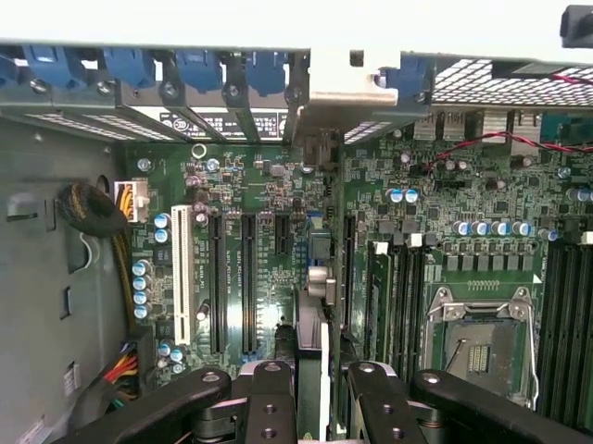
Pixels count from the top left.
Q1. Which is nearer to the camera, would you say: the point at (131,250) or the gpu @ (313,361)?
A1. The gpu @ (313,361)

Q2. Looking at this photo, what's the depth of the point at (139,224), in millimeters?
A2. 228 mm

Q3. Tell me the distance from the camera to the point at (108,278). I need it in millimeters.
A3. 214 mm

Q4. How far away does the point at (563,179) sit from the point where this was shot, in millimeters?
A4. 240 mm

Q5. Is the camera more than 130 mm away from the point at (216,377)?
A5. No

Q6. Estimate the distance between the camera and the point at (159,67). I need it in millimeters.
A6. 112 mm

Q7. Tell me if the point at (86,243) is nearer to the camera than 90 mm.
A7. No

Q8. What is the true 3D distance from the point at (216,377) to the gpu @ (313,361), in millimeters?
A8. 38 mm

